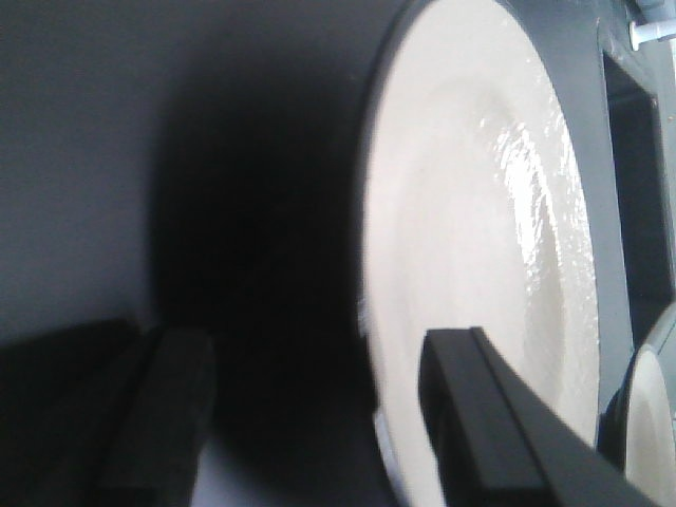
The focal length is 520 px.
1. How far is pixel (x=510, y=169) from where the picture was taken, in m? Number only.
0.244
2. What's the z-distance of pixel (x=163, y=415) from the camera, in m? Number only.
0.077
3. i need the depth for pixel (x=102, y=255)
Measure in m. Number only.
0.115
4. Distance from pixel (x=198, y=378) to pixel (x=312, y=161), in m? Number only.
0.096
